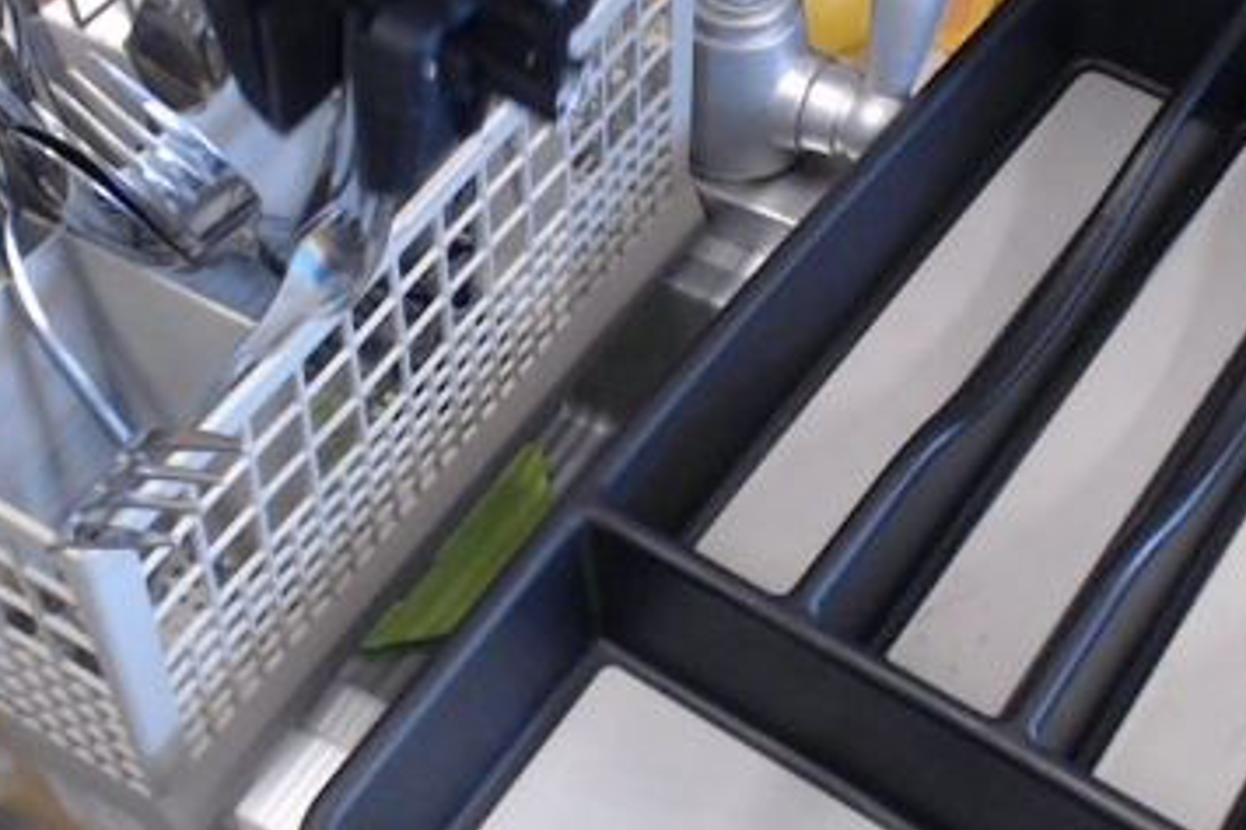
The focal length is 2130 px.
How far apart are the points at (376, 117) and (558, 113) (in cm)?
3.7
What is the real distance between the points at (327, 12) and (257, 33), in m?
0.02
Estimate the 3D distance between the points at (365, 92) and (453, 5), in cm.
2.6
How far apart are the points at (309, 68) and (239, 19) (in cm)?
2.8
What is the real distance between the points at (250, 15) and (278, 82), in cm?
2.2
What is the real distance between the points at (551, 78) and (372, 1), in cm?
3.8
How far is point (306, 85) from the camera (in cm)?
41.7
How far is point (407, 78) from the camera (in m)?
0.37
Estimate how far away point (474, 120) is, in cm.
41.0
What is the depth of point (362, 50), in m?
0.37
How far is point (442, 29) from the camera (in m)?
0.37
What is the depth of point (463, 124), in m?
0.41
